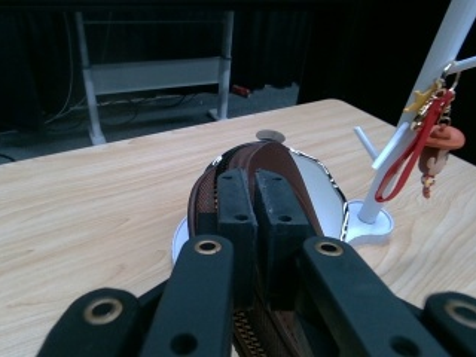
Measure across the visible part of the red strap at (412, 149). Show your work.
Real span ≈ 11.2 cm
Endpoints: (382, 201), (447, 91)
Span in pixels = √((447 − 382)² + (201 − 91)²) = 128 px
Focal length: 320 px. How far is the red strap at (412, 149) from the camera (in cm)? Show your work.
Distance from the camera = focal length × real span ÷ span in pixels = 320 × 11.2 ÷ 128 = 28.0 cm
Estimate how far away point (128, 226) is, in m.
0.355
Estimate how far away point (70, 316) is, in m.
0.056
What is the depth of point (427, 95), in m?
0.269
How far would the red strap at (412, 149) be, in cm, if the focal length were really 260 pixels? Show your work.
Distance from the camera = focal length × real span ÷ span in pixels = 260 × 11.2 ÷ 128 = 22.8 cm
